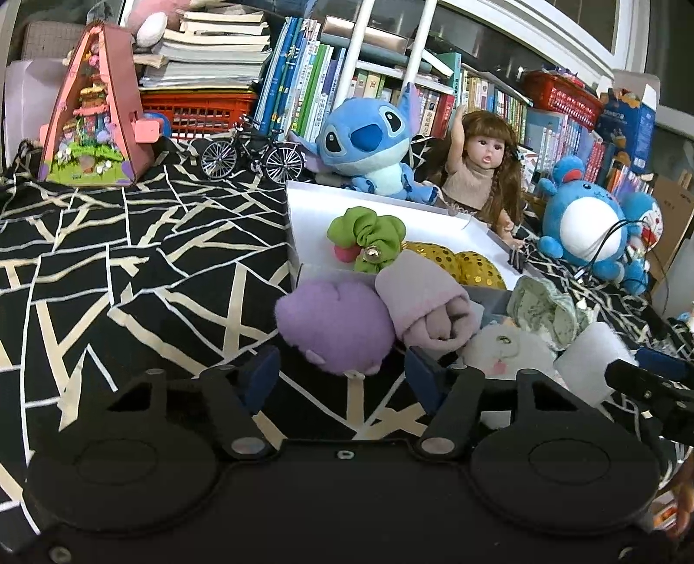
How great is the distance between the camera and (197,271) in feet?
0.82

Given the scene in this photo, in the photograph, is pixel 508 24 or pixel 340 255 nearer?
pixel 340 255

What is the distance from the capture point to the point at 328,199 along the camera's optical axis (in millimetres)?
436

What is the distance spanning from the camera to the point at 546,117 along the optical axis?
0.62 meters

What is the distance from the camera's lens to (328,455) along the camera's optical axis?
5.5 centimetres

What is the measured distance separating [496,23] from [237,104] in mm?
705

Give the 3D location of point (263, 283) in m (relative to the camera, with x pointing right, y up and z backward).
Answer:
(-0.066, -0.008, -0.261)

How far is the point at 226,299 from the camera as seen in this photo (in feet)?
0.76

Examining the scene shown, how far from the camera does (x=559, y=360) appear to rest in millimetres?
222

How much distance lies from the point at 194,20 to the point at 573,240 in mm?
829

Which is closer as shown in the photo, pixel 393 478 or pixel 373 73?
pixel 393 478

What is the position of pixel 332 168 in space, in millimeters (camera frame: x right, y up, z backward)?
(-19, 171, -505)

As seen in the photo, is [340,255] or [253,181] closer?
[340,255]

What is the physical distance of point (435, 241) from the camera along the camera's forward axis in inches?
16.96

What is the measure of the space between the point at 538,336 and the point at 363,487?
23.1cm

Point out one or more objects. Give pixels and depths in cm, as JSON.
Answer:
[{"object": "grey plush", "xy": [507, 347], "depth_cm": 19.6}, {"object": "green scrunchie", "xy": [369, 234], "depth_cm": 28.0}, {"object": "pink model house", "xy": [95, 108], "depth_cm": 31.1}, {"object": "black patterned cloth", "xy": [129, 269], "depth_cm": 22.4}, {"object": "white foam block", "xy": [594, 360], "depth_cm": 19.7}, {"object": "doll", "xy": [482, 165], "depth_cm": 50.6}]

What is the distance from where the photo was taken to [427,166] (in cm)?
58.6

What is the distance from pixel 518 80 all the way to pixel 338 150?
2.153 feet
